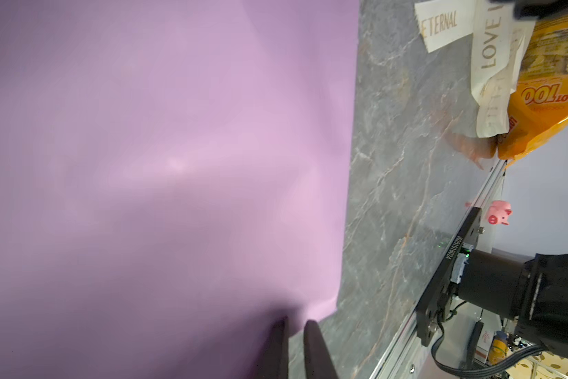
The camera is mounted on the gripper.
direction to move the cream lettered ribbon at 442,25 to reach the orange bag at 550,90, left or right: right
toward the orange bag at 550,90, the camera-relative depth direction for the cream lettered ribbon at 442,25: farther
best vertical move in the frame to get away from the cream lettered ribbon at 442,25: down
